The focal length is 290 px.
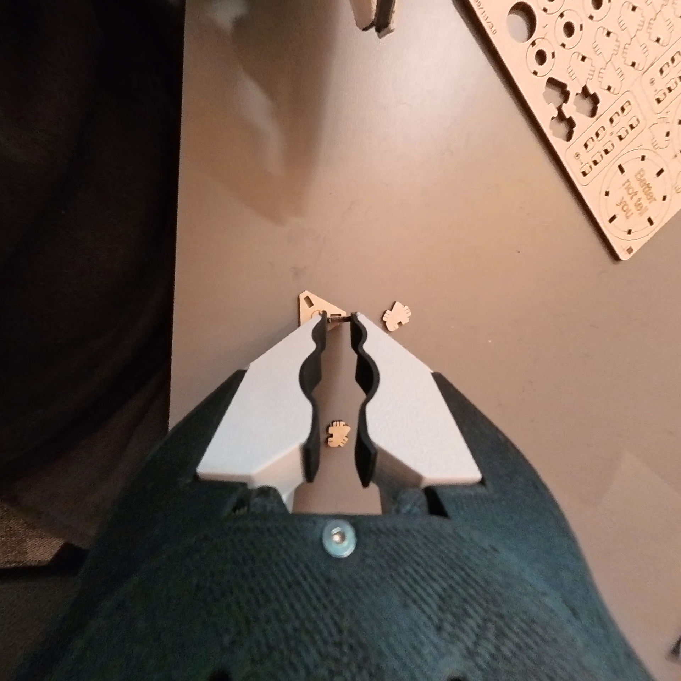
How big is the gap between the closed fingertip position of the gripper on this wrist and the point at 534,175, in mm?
144

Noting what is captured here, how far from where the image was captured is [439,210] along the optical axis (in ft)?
0.54

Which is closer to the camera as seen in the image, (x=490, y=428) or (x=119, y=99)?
(x=490, y=428)

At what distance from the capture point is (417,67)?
14.9cm

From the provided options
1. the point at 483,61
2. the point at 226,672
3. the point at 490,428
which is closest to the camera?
the point at 226,672

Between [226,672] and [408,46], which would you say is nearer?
[226,672]

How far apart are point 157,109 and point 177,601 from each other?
0.19 meters

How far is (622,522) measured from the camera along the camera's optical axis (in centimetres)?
23.4

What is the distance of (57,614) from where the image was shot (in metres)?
0.22

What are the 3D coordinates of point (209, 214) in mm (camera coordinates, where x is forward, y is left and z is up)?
(147, 67, 64)

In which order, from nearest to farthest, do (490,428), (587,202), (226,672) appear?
(226,672) < (490,428) < (587,202)

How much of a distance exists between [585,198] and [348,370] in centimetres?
17.9

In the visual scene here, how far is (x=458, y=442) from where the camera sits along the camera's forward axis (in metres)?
0.07

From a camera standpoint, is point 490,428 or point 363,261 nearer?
point 490,428

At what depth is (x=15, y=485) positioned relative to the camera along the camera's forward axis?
19.9 cm

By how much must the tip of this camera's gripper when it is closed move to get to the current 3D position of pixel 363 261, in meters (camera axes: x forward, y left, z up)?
(0.011, -0.013, 0.031)

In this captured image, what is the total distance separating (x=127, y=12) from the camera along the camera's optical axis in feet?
0.42

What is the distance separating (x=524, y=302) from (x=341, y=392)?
131 mm

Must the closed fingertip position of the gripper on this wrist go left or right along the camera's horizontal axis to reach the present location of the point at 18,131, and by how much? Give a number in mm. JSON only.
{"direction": "left", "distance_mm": 113}

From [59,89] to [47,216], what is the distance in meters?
0.05

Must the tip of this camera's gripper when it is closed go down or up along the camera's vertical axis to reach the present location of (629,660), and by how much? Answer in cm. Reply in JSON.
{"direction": "down", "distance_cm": 6.0}

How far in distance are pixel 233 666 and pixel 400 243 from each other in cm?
16.9

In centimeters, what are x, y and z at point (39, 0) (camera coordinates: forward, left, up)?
(10.2, 10.8, 12.2)

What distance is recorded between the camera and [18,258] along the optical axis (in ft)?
0.37

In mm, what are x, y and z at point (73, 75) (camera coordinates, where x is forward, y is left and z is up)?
(112, 105, 104)

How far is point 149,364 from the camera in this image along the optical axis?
0.17m

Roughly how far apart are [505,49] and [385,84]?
67 millimetres
